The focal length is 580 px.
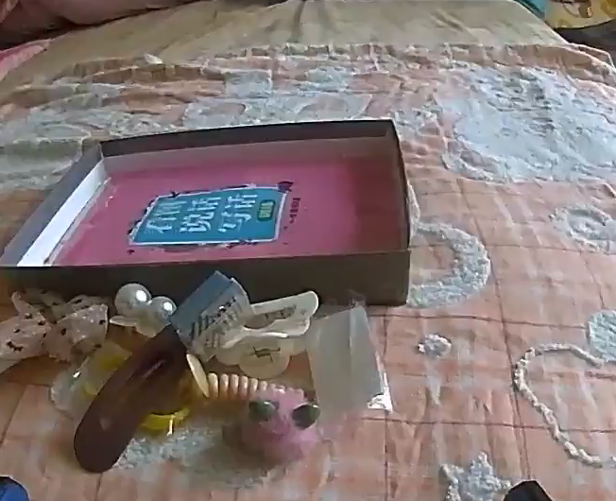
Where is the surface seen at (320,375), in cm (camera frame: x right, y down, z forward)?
(0.8, 7.2, 33.1)

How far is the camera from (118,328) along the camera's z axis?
0.38m

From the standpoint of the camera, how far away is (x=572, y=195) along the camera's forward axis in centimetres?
47.7

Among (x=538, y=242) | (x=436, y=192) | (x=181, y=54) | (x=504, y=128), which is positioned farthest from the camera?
(x=181, y=54)

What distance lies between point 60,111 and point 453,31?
675 millimetres

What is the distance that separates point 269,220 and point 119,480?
0.25 meters

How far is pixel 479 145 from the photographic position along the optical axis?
0.57m

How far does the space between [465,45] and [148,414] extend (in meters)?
0.74

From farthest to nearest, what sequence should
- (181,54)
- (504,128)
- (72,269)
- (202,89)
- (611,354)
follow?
(181,54) → (202,89) → (504,128) → (72,269) → (611,354)

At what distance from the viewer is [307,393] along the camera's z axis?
327 millimetres

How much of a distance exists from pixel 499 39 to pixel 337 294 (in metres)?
0.75

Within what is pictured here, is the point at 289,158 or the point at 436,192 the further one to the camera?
the point at 289,158

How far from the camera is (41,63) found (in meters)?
1.14

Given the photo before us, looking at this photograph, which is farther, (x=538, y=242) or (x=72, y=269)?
(x=538, y=242)

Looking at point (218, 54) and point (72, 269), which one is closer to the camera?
point (72, 269)

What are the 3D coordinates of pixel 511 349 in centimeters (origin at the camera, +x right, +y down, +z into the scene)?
(12.6, 5.8, 33.8)

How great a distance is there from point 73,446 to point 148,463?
0.05m

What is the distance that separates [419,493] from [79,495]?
0.593 ft

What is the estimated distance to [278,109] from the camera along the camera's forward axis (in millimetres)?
691

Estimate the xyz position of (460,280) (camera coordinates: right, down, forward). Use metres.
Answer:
(0.104, 0.019, 0.388)

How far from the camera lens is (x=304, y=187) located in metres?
0.51

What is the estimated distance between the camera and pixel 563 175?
50.7 cm

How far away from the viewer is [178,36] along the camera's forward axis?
1.12m
